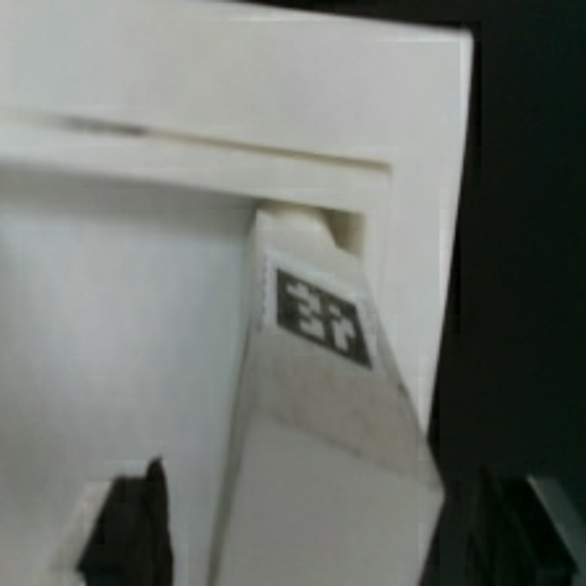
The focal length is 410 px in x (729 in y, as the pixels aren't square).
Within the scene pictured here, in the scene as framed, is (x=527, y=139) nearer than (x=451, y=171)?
No

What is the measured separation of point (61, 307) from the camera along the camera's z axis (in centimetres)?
15.0

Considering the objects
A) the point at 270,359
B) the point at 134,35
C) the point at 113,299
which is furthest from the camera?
the point at 113,299

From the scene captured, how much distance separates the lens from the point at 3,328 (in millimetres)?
149

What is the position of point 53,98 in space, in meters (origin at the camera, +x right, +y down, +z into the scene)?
(-0.066, -0.029, 0.112)

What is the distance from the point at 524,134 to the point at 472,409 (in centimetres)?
6.5

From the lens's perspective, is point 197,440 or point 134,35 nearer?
point 134,35

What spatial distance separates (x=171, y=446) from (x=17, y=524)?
6.5cm

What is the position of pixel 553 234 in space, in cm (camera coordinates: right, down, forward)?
(9.9, -1.2, 16.1)

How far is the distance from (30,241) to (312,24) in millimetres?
107

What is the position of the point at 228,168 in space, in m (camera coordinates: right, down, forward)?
(-0.020, -0.019, 0.119)

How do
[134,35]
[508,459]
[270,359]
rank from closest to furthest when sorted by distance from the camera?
1. [270,359]
2. [134,35]
3. [508,459]

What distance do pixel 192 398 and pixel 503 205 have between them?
0.414 feet

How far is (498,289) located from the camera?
16.4 centimetres

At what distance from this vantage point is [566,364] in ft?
0.57

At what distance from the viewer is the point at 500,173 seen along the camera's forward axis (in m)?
0.15

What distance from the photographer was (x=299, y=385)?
0.246 feet

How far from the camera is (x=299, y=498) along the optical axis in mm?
69

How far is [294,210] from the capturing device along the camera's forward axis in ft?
0.42

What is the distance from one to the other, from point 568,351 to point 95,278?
18.7 cm

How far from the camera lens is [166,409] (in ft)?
0.53

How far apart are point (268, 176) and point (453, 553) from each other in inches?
5.26

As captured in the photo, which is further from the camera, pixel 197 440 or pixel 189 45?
pixel 197 440
